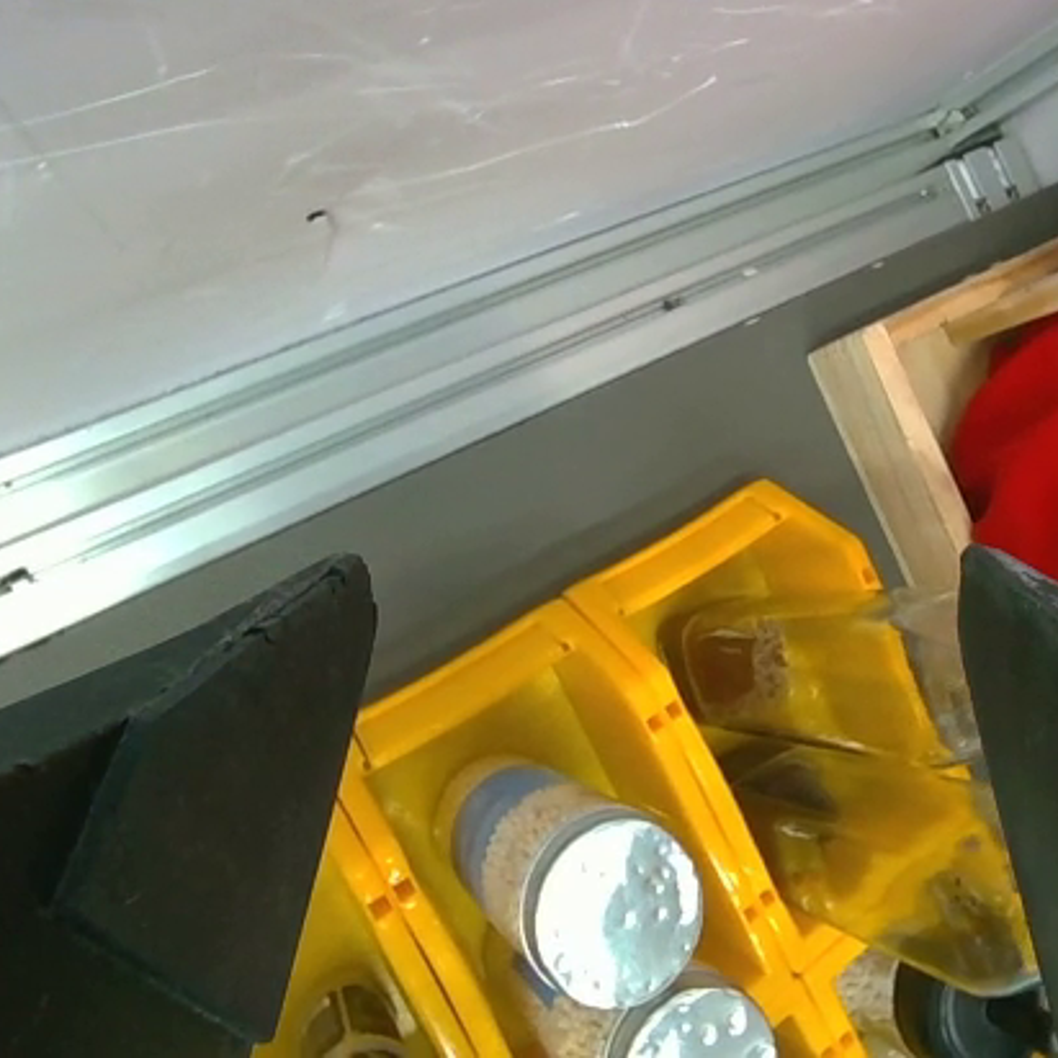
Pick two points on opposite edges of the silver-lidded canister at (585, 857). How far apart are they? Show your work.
True size ≈ 5.5 cm
Edges: (508, 935), (631, 812)
Size in pixels = √((631 - 508)² + (935 - 812)²) = 174 px
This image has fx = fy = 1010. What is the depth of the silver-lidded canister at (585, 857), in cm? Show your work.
Depth = focal length × true size / size in pixels = 1010 × 5.5 / 174 = 31.9 cm
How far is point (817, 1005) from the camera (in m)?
0.412
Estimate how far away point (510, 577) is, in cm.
47.1
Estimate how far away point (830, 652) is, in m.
0.367
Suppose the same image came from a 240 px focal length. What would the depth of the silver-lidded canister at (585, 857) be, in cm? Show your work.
Depth = focal length × true size / size in pixels = 240 × 5.5 / 174 = 7.6 cm
